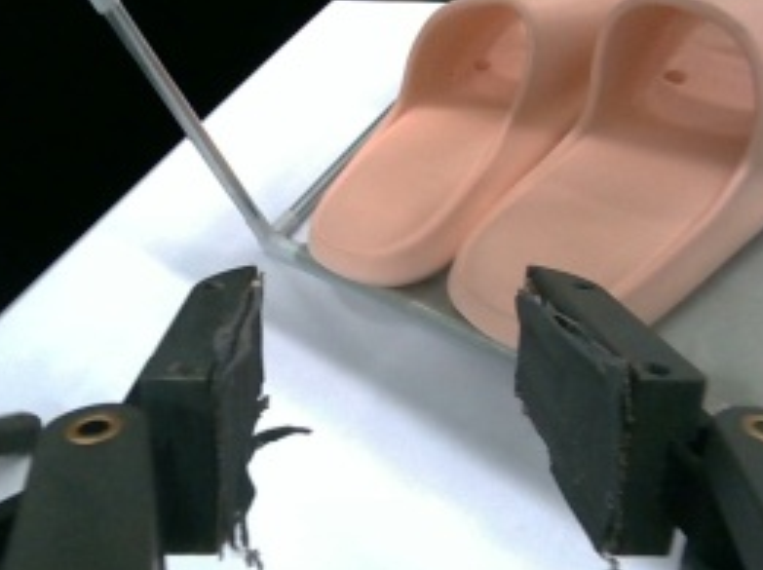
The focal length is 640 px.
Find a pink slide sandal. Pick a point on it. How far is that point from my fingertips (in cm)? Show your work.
Where the fingertips would meet: pixel (387, 329), depth ~ 11.2 cm
Pink slide sandal: pixel (755, 57), depth ~ 23.2 cm
Ahead = object depth - fingertip depth = 23.2 - 11.2 = 12.0 cm
Right of the fingertips ~ 14.6 cm
Down from the fingertips ~ -9.1 cm
Straight-line distance = sqrt(ahead**2 + right**2 + down**2) = sqrt(12.0**2 + 14.6**2 + (-9.1)**2) = 21.0 cm
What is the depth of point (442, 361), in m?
0.293
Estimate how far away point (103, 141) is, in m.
1.001
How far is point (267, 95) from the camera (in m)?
0.514
